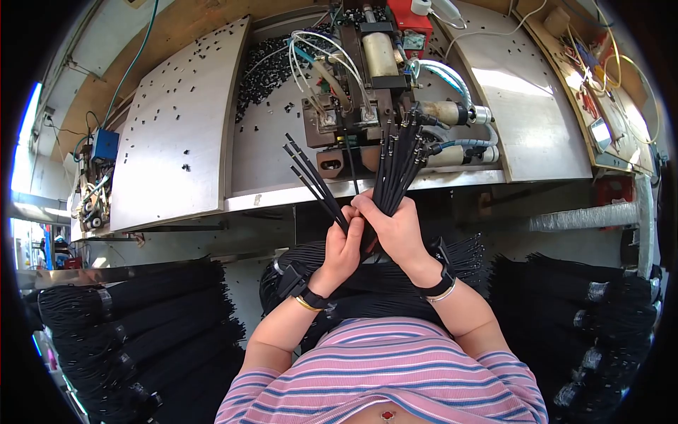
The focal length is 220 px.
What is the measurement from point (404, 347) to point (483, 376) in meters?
0.112

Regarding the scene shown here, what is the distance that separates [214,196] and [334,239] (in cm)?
22.7

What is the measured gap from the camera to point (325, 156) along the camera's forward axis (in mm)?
277

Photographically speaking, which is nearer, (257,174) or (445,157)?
(445,157)

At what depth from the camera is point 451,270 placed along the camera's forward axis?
28.2 centimetres

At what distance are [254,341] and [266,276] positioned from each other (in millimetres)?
234

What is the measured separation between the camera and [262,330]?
34.5cm

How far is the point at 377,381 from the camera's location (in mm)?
193

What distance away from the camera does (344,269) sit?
0.316 metres

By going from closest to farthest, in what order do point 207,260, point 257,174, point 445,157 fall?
point 445,157
point 257,174
point 207,260

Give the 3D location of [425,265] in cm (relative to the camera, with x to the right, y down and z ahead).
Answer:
(10.9, 6.5, 27.3)

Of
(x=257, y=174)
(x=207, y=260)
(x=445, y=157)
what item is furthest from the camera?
(x=207, y=260)

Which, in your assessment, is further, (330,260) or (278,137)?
(278,137)

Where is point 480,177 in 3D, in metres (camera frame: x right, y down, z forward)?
(0.235, -0.068, 0.318)

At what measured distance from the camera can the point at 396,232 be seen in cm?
26.3

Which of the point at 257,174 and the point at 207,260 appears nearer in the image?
the point at 257,174

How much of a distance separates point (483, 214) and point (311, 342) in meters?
1.000

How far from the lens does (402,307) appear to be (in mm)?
397

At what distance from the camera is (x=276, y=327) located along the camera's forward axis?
0.335 metres

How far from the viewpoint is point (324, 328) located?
0.437 metres

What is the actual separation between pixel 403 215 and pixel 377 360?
187 mm

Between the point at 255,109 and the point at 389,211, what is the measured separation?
1.400 feet

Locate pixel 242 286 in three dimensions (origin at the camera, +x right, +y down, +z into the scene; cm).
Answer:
(-58.0, 39.8, 109.3)
